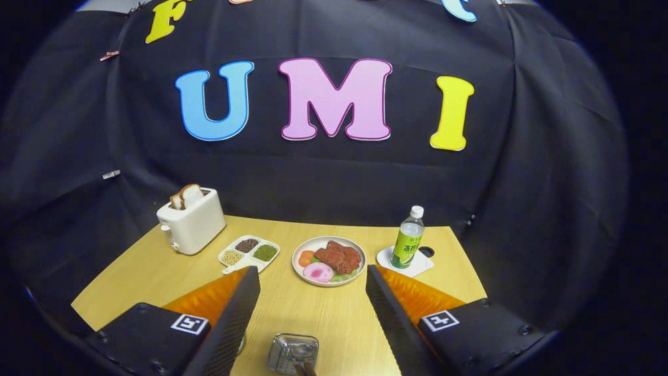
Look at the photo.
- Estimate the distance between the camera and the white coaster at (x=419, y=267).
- 52.2 centimetres
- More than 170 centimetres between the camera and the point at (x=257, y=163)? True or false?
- False
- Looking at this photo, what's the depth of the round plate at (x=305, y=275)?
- 51.3 centimetres
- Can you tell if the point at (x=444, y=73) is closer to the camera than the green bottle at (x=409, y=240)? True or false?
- False
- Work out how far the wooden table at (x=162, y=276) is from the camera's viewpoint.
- 43.8 centimetres
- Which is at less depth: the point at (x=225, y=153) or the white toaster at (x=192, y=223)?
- The white toaster at (x=192, y=223)
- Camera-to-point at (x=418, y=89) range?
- 60.6 centimetres
